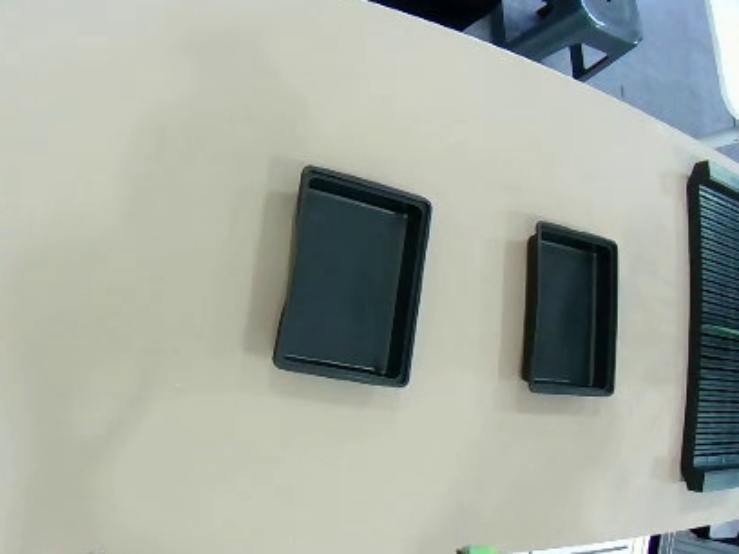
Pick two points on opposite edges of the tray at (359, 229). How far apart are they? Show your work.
Physical size ~ 12.6 cm
Edge pixels: (292, 268), (419, 287)
Apparent size = sqrt((419 - 292)**2 + (287 - 268)**2) = 128 px
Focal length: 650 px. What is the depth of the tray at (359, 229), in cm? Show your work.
Distance = focal length * physical size / apparent size = 650 * 12.6 / 128 = 64.0 cm
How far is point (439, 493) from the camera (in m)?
0.671
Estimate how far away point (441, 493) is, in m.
0.672
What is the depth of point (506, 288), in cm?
69.5
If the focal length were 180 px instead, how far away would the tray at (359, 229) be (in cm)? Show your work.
Distance = focal length * physical size / apparent size = 180 * 12.6 / 128 = 17.7 cm
